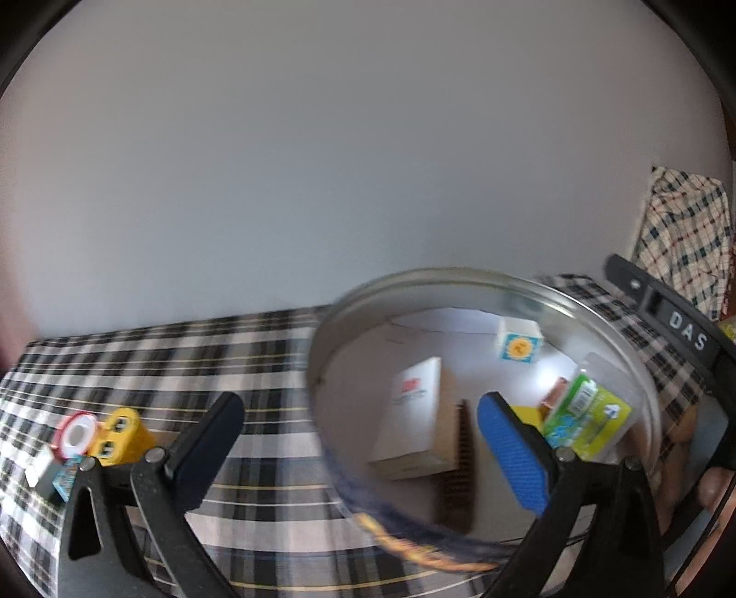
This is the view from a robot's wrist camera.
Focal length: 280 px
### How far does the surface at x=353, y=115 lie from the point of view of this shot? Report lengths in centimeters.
The surface at x=353, y=115 sits about 24.5 cm away.

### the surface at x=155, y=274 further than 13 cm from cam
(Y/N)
Y

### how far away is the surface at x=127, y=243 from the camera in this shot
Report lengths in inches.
It's 10.2 in away.

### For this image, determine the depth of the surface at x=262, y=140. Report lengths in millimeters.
Close to 243 mm.

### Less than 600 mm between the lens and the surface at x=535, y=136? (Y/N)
Y

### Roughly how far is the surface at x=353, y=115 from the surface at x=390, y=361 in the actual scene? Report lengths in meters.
Straight line: 0.255 m.

